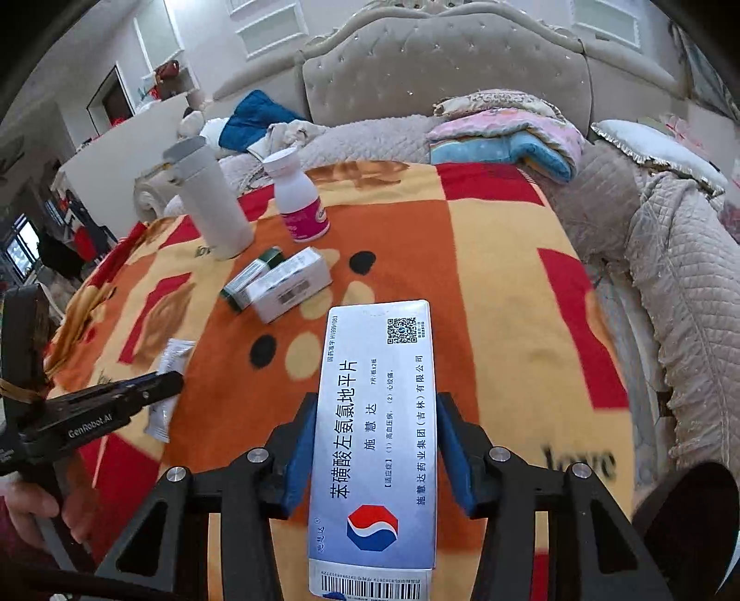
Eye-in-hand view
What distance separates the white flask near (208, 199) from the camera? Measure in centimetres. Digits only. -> 27.0
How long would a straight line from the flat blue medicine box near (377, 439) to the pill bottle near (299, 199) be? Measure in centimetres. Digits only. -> 26.2
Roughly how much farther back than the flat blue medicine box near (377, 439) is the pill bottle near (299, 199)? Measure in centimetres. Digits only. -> 17.7
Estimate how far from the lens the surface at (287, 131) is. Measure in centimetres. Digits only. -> 101.1
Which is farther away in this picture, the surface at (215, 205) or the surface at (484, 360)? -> surface at (215, 205)
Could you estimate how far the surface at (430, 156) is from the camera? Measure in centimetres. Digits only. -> 73.6
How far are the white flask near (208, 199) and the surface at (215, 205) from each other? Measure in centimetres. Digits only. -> 1.1
